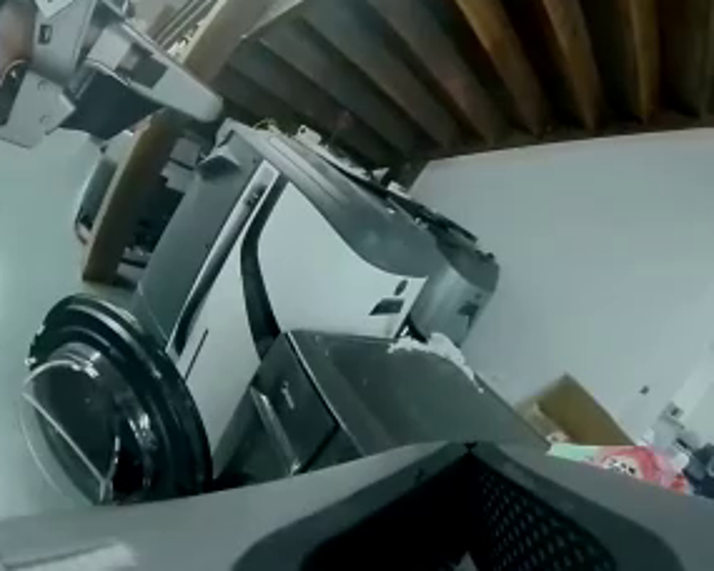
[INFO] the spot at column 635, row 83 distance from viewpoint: 1.1 metres
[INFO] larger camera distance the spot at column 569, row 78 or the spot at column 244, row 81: the spot at column 244, row 81
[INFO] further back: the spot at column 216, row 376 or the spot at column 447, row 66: the spot at column 447, row 66
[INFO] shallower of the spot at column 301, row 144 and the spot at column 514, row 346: the spot at column 301, row 144
